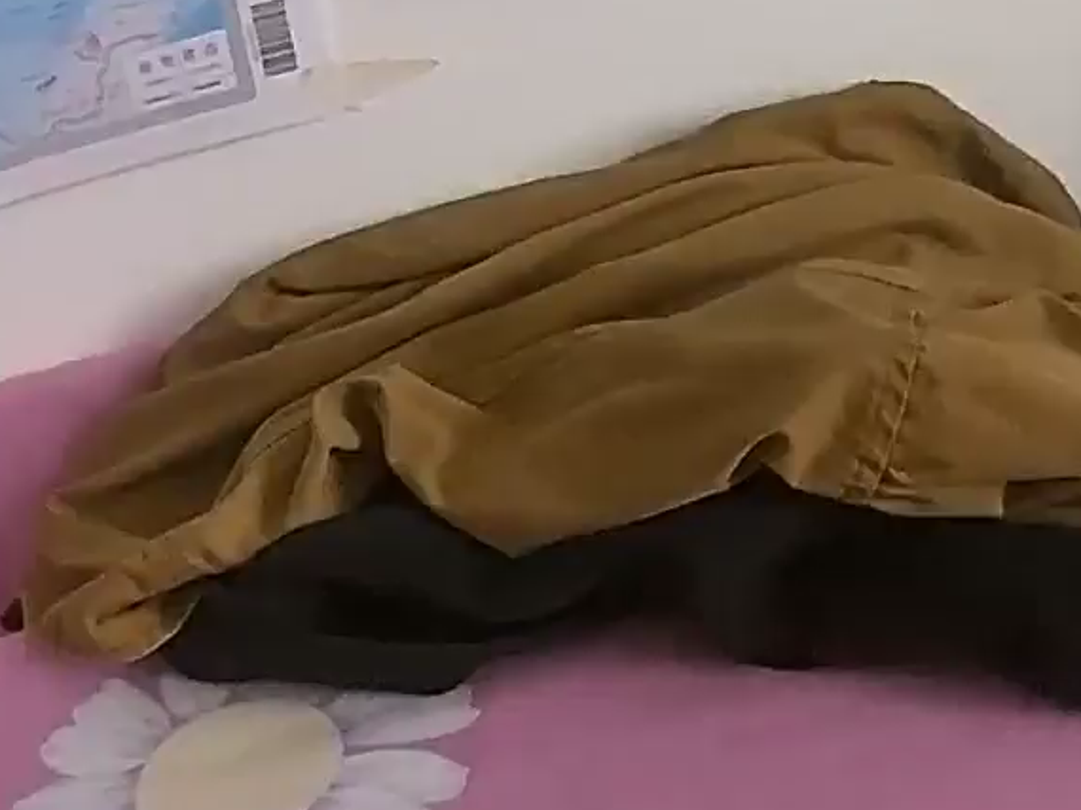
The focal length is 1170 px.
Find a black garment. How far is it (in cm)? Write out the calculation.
Pixel: (387, 592)
Edges: (757, 665), (767, 479)
Size in the image = √((767 - 757)² + (665 - 479)²) = 186 px
Physical size ≈ 5.0 cm
Distance from the camera = focal length · physical size / size in the image = 1170 · 5.0 / 186 = 31.5 cm
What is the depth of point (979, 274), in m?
0.379
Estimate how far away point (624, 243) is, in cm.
39.0
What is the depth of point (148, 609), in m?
0.337
